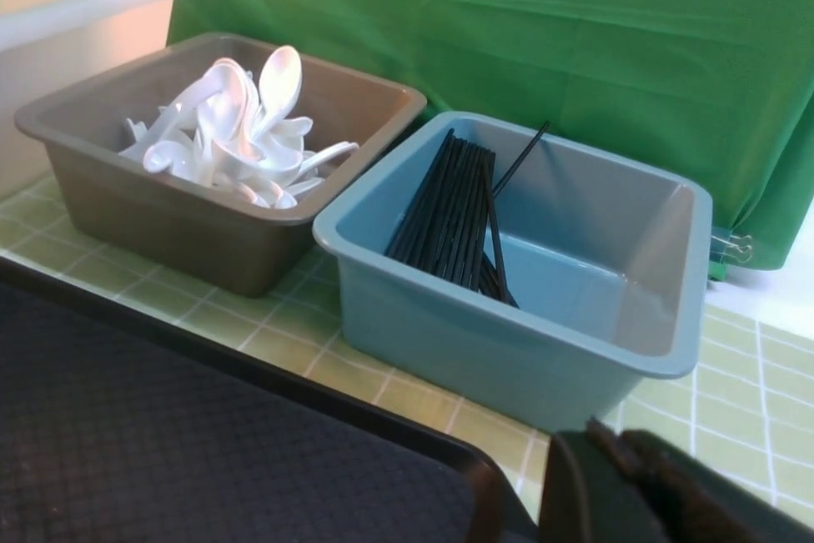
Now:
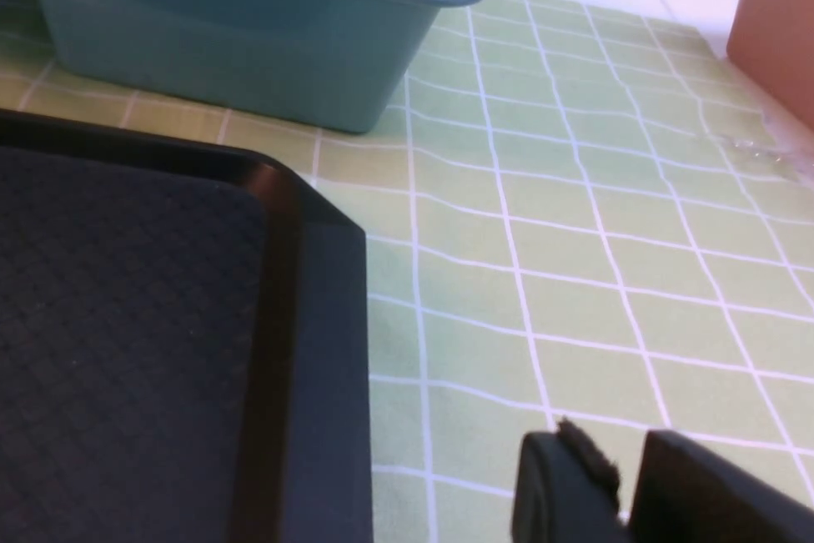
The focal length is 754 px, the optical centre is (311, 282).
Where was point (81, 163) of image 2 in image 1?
[343, 427]
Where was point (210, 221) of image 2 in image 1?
[429, 498]
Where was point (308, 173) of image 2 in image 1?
[516, 474]
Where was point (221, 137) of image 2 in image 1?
[451, 423]
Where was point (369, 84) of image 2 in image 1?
[582, 409]
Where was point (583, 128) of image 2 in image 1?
[787, 479]
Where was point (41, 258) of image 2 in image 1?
[302, 502]
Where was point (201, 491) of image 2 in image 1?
out of view
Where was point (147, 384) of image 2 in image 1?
out of view
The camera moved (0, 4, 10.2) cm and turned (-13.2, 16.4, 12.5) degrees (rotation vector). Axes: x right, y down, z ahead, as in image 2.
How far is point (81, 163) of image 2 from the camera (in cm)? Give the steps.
In image 1: (343, 427)
Lens distortion: small
With the camera's turn undone = (343, 427) rotated by (13.2, -16.4, -12.5) degrees = (138, 267)
Shift in y = 267 - 163 = 104 px
Pixels from centre = 267 - 282 = -15 px
Depth = (focal length · move down - pixels from centre · move ahead) / shift = (754 · 4 - (-15) · 10.2) / 104 = (3016 - (-153)) / 104 = 3169 / 104 = 30.5 cm
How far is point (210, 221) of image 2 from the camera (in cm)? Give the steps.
In image 1: (429, 498)
Lens distortion: small
With the camera's turn undone = (429, 498) rotated by (13.2, -16.4, -12.5) degrees = (236, 312)
Shift in y = 312 - 221 = 91 px
Pixels from centre = 312 - 282 = 30 px
Depth = (focal length · move down - pixels from centre · move ahead) / shift = (754 · 4 - 30 · 10.2) / 91 = (3016 - 306) / 91 = 2710 / 91 = 29.8 cm
